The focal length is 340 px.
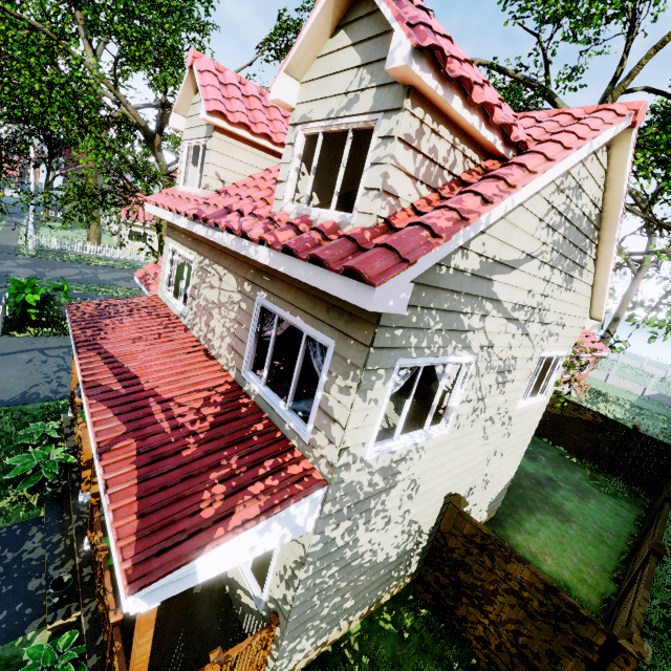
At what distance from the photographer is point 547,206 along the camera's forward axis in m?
4.88

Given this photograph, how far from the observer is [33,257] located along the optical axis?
2541 cm

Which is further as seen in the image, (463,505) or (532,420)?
(532,420)

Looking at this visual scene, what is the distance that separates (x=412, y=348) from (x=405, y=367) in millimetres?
405

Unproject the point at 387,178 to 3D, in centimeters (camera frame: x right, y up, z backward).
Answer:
(53, 159, -341)

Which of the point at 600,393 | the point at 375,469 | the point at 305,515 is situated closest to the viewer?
the point at 305,515

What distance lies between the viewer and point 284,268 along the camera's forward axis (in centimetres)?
384

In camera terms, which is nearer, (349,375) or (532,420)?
(349,375)

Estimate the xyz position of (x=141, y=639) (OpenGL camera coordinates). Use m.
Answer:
(-1.83, -2.85, -3.15)

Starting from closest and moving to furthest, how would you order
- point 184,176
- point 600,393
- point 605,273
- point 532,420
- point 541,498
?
point 605,273 → point 184,176 → point 532,420 → point 541,498 → point 600,393

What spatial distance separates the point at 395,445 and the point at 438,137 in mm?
3809

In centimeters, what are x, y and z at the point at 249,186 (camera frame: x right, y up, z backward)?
(-173, 298, -670)

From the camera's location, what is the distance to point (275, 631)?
4.74 metres

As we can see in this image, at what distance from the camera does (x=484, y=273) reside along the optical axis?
4410 mm

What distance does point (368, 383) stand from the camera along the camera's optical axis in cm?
370

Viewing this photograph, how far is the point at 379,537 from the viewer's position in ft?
17.8

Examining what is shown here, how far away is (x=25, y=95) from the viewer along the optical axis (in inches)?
312

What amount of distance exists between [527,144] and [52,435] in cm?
1153

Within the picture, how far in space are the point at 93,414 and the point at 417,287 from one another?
15.3 ft

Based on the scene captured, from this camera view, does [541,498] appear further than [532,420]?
Yes

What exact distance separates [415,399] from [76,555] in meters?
7.43

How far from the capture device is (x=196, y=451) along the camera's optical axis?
4.21m

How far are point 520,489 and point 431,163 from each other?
40.9ft
